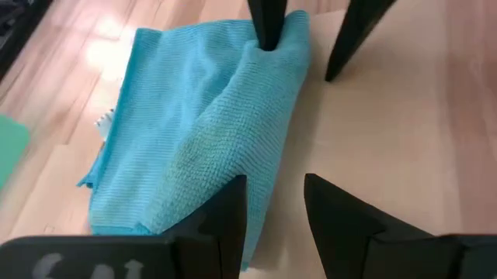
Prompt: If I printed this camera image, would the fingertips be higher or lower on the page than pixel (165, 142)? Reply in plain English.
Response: The fingertips are lower in the camera image.

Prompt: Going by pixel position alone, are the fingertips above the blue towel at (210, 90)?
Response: No.

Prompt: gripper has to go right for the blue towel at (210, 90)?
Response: no

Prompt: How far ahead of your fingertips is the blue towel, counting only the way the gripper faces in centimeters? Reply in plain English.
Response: It's 6.0cm.

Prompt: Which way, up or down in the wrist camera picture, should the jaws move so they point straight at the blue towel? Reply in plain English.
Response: It has to go up to point at the blue towel.

